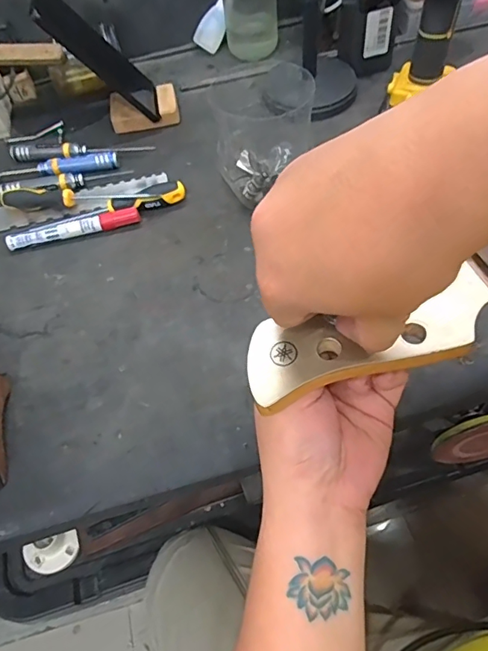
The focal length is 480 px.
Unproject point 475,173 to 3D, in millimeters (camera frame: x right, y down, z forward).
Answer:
(82, -54, 170)

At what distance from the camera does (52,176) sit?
0.524 metres

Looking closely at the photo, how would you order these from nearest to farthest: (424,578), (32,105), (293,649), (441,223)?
(441,223) < (293,649) < (32,105) < (424,578)

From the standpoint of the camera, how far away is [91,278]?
0.457 meters

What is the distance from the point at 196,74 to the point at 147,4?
0.099 meters

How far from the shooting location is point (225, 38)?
0.639 metres

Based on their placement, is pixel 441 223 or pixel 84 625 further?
pixel 84 625

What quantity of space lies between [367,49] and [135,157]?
30.5 cm

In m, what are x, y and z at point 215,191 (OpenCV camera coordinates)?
(-0.029, -0.140, 0.502)

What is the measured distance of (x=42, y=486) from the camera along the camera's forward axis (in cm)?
35.5

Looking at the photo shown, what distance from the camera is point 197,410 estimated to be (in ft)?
1.230

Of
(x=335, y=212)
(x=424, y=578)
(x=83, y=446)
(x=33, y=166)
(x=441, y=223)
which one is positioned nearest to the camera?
(x=441, y=223)

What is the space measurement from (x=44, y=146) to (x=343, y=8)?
0.385m

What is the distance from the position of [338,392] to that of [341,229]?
0.157 metres

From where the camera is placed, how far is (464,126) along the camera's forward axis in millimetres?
171

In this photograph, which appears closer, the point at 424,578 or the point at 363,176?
the point at 363,176

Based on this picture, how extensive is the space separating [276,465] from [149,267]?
239 mm

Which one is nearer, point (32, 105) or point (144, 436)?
point (144, 436)

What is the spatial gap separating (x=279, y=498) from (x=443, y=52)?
1.475 feet

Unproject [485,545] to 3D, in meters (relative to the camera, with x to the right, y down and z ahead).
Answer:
(0.489, 0.444, 0.972)

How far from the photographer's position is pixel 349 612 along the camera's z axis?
296 millimetres

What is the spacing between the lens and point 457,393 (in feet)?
1.247

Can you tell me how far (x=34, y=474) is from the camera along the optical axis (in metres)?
0.360
